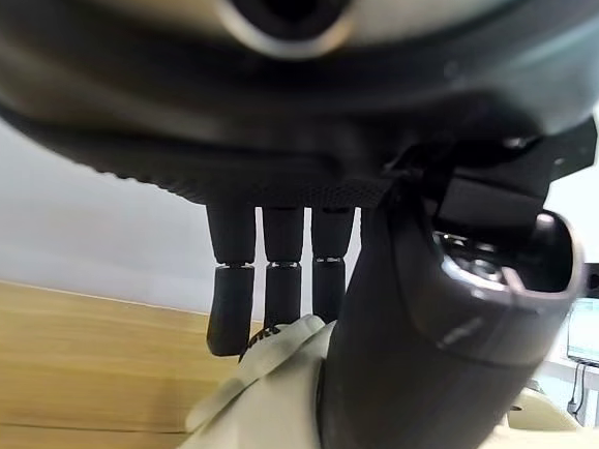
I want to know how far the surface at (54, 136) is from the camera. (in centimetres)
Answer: 5.8 centimetres
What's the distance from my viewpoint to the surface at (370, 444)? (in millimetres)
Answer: 62 millimetres
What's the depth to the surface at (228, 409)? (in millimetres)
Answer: 83 millimetres
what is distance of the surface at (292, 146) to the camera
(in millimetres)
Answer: 56 millimetres
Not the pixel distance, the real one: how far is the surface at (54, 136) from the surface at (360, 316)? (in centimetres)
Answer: 6.4 centimetres
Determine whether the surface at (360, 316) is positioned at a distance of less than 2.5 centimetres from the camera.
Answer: no
